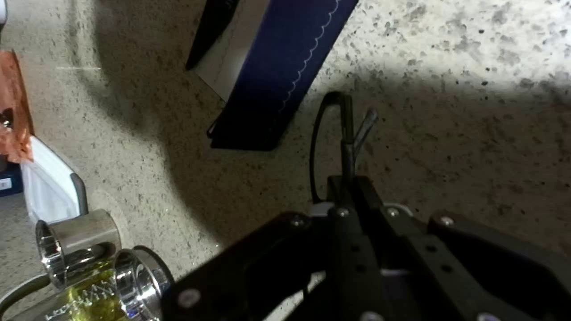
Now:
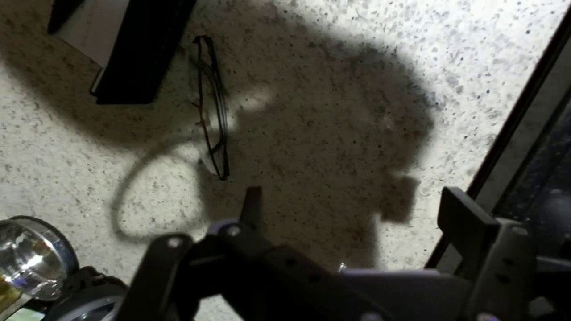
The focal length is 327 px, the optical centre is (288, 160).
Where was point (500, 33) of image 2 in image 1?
out of view
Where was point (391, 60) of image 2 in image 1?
out of view
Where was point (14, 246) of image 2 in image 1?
[134, 274]
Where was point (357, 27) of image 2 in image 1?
out of view
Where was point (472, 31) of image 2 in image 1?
out of view
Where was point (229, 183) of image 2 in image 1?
hidden
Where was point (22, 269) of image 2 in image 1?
[136, 300]
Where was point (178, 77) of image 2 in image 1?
[308, 122]
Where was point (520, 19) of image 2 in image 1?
out of view
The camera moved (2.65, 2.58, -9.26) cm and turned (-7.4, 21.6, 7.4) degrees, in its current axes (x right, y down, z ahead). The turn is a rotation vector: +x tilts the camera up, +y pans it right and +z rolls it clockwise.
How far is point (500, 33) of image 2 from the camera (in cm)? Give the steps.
In image 1: out of view, so can't triangulate
Estimated depth ≈ 25.0 cm
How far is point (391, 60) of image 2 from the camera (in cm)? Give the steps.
In image 1: out of view, so can't triangulate
Estimated depth ≈ 27.4 cm
